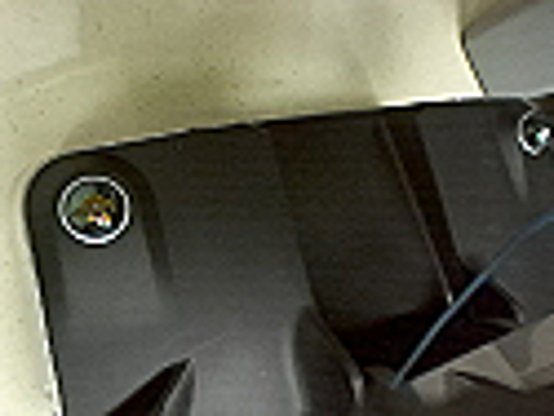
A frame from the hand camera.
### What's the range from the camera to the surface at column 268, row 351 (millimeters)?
About 355 millimeters

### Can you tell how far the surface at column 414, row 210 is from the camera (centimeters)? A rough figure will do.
About 49 centimeters

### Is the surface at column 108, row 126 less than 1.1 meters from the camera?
Yes

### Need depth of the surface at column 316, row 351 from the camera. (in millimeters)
About 367 millimeters

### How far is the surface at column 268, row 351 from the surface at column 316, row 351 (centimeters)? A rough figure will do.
About 5 centimeters

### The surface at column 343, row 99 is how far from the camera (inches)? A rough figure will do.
About 31 inches

